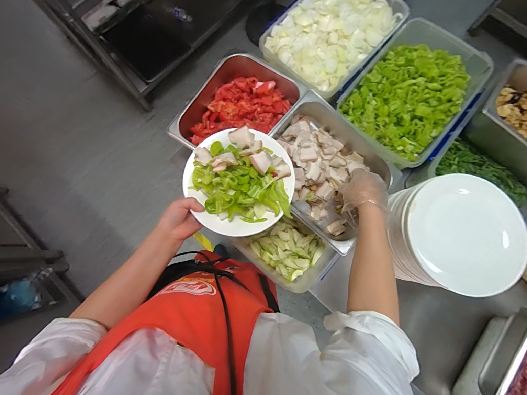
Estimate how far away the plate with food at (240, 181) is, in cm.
46.4
